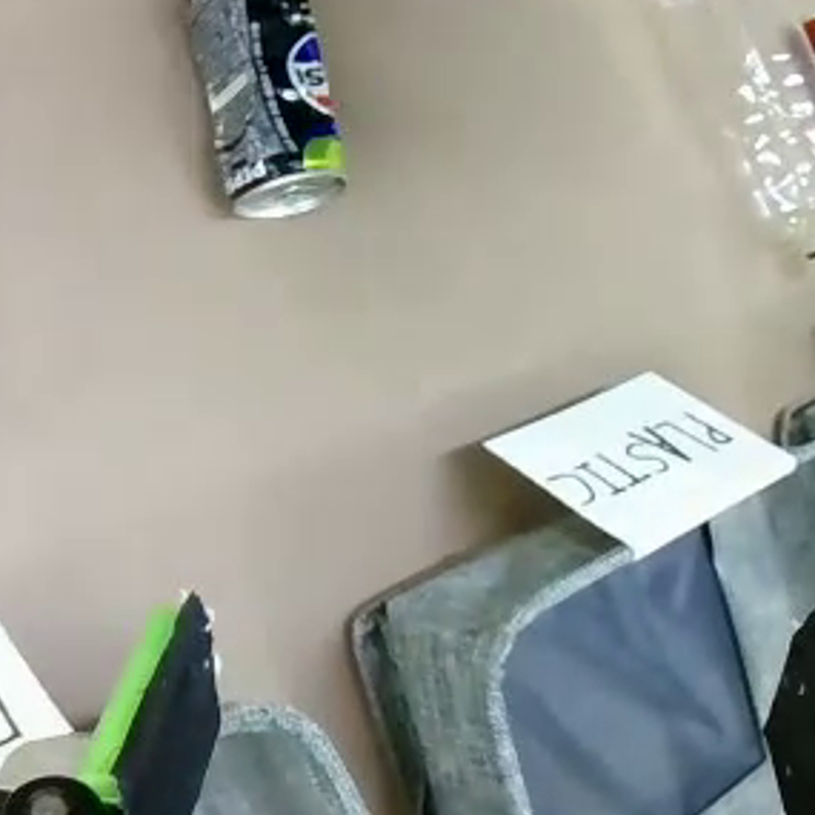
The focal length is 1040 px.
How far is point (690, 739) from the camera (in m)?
0.543
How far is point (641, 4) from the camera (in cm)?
66.9
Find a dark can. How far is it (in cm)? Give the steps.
Pixel: (258, 52)
Edge pixels: (206, 101), (326, 74)
Apparent size = sqrt((326 - 206)**2 + (101 - 74)**2) = 123 px
Physical size ~ 5.5 cm
Depth = focal length * physical size / apparent size = 1040 * 5.5 / 123 = 46.5 cm
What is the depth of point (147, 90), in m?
0.444
